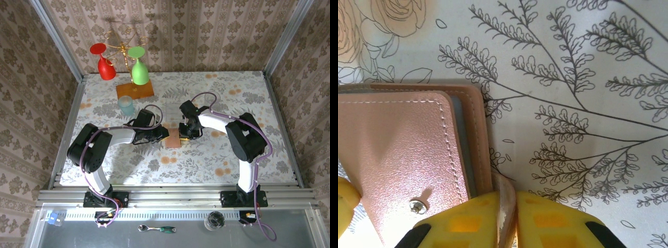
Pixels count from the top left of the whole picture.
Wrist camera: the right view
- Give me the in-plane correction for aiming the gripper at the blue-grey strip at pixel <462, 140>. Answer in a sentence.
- I'd say 1.7 cm left and 3.3 cm up.
